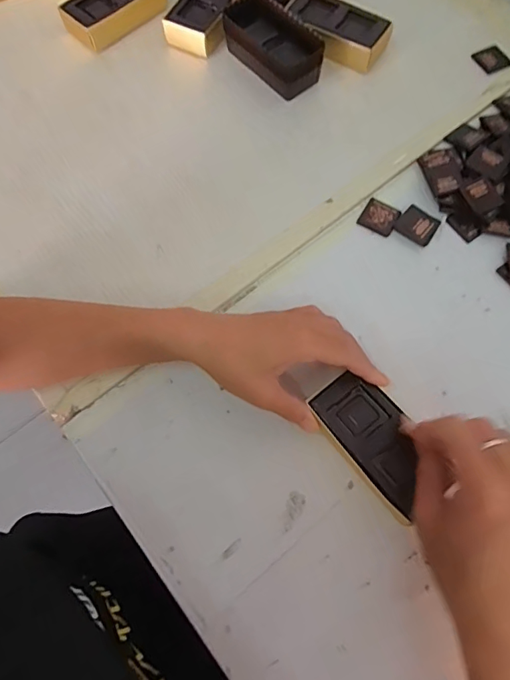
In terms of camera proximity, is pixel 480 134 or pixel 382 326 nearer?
pixel 382 326

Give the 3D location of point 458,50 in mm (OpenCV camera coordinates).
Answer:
(240, -342, 526)

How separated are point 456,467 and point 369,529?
0.12m

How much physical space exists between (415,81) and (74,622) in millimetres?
644

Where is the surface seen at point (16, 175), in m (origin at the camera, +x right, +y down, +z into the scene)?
(-0.249, -0.173, 0.484)

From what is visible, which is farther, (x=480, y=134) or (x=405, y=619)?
(x=480, y=134)

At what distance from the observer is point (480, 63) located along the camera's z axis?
52.0 cm

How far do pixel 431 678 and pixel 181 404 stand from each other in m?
0.27

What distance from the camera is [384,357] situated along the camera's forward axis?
0.41 metres

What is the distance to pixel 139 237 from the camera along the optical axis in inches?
17.86

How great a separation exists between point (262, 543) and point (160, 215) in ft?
1.03

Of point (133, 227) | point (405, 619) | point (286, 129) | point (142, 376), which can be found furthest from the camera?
point (286, 129)

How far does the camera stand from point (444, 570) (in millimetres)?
275

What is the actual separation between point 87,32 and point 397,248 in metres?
0.42

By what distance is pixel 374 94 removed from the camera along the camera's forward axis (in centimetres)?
51.1

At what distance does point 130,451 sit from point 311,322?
181 mm

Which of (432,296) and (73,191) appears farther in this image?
(73,191)

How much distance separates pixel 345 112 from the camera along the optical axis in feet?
1.66

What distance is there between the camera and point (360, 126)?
1.626 ft

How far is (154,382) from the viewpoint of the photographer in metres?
0.40

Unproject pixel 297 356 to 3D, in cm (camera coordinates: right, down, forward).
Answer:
(3.1, 1.1, 34.3)

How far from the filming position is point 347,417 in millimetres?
365

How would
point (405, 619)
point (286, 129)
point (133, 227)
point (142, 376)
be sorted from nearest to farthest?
point (405, 619) < point (142, 376) < point (133, 227) < point (286, 129)
